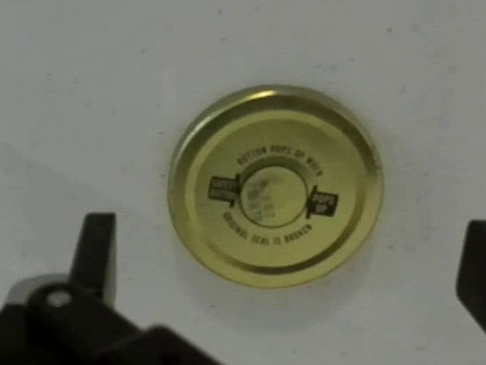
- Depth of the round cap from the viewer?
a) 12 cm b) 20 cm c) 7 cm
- b)
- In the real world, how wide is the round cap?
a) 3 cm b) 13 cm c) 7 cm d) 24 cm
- c)
